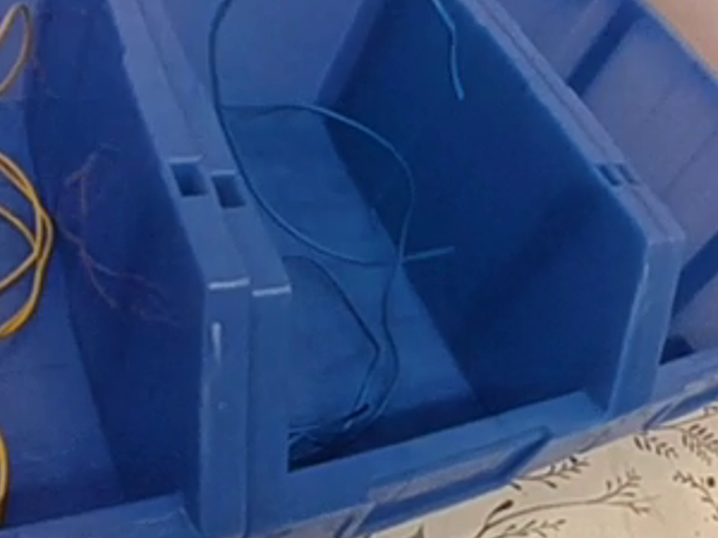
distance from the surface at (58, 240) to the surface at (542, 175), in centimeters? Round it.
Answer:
About 18 cm
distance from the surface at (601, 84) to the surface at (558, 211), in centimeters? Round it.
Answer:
About 19 cm
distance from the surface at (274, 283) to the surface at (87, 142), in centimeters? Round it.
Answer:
About 10 cm
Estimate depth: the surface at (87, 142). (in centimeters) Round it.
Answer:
About 24 cm
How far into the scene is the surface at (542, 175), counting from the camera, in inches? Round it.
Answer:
About 11 in
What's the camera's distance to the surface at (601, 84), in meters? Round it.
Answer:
About 0.44 m
